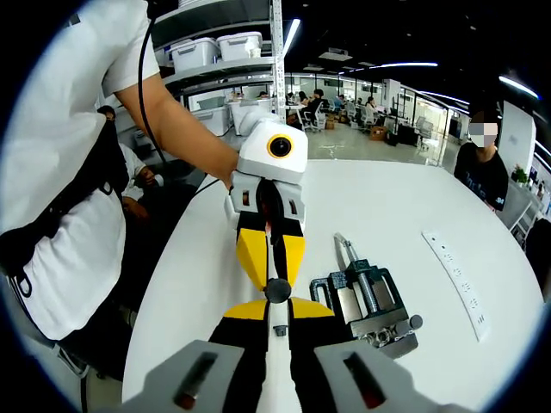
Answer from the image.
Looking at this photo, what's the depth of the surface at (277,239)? Approximately 16.3 cm.
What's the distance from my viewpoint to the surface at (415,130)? Approximately 329.1 cm.
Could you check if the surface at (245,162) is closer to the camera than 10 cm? No.
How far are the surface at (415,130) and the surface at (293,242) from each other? Approximately 516.2 cm.
